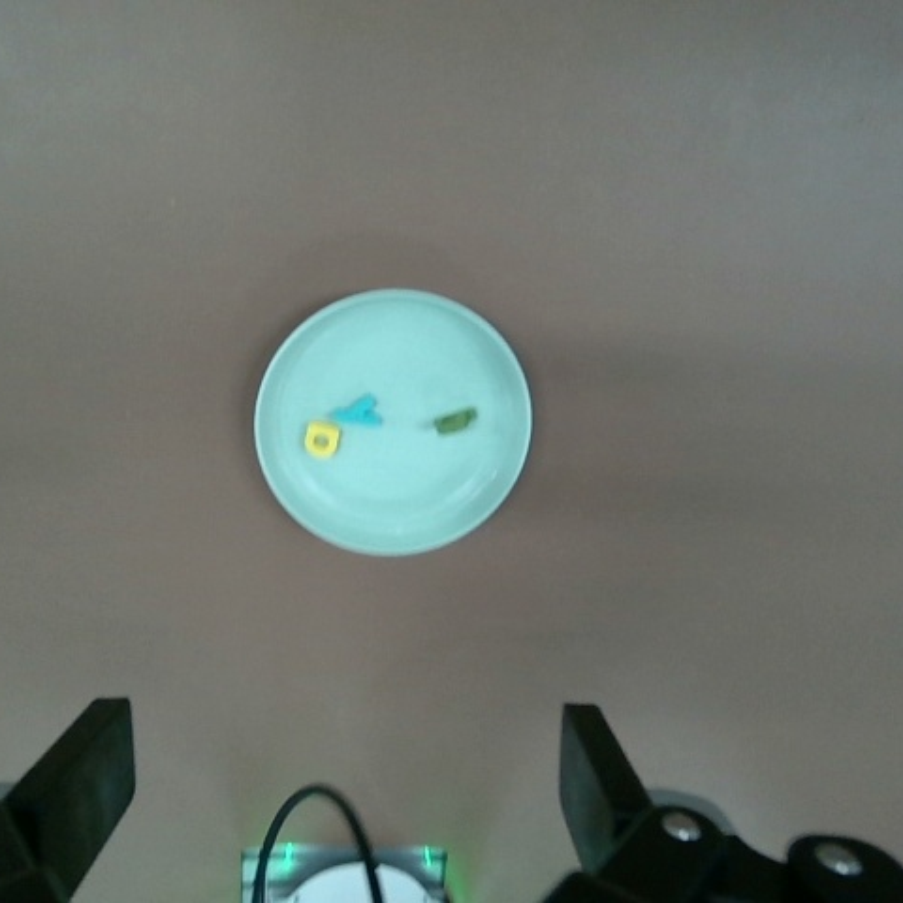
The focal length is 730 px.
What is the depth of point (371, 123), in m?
0.475
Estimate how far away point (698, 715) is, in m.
0.662
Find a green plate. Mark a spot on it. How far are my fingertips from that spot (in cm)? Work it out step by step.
Where the fingertips would meet: at (353, 719), depth ≈ 16.4 cm
Green plate: at (471, 491), depth ≈ 55.9 cm
Forward = object depth − fingertip depth = 55.9 − 16.4 = 39.5 cm
Right of the fingertips ≈ 6.4 cm
Down from the fingertips ≈ -3.1 cm
Straight-line distance = √(forward² + right² + down²) = √(39.5² + 6.4² + (-3.1)²) = 40.1 cm
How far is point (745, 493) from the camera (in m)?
0.588
